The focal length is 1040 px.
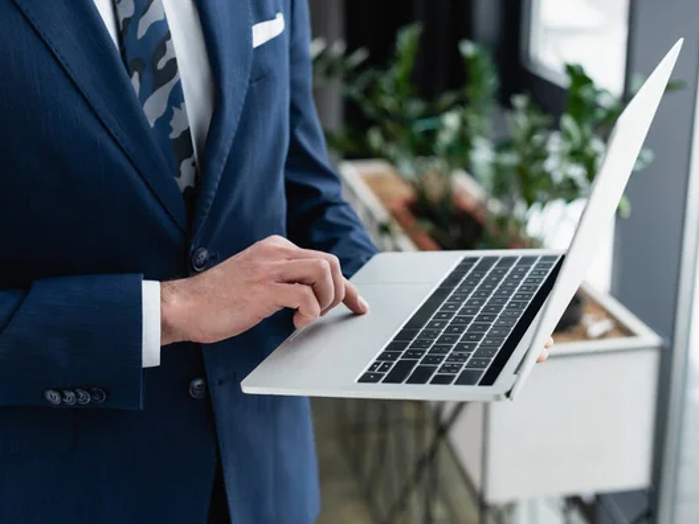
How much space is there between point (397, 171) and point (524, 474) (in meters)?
1.15

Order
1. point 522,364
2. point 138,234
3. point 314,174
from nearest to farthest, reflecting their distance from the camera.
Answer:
point 522,364
point 138,234
point 314,174

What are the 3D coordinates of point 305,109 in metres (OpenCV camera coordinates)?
(-0.06, -0.21, 1.40)

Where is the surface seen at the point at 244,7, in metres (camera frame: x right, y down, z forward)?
(-0.12, -0.29, 1.19)

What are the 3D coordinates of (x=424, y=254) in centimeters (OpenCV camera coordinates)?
(10, -1, 134)

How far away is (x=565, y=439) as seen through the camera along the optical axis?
2.09 meters

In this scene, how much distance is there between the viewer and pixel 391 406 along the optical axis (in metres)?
3.50

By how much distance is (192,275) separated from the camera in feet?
3.63

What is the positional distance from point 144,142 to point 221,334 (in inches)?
8.3

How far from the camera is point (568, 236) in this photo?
287 centimetres

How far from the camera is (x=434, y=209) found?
2957 mm

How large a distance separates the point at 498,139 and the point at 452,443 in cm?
161

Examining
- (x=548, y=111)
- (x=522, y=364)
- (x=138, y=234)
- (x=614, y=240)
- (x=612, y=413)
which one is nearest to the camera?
(x=522, y=364)

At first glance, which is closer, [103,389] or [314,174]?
[103,389]

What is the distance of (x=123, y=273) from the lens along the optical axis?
1.11 meters

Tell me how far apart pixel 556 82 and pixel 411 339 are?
7.23 feet

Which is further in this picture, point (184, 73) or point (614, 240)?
point (614, 240)

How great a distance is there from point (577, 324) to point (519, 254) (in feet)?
3.26

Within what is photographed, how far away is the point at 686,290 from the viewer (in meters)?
2.19

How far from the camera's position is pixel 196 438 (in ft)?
3.94

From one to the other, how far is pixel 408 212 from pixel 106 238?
2.01 meters

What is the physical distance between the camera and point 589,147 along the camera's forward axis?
7.16ft

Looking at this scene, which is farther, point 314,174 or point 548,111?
point 548,111
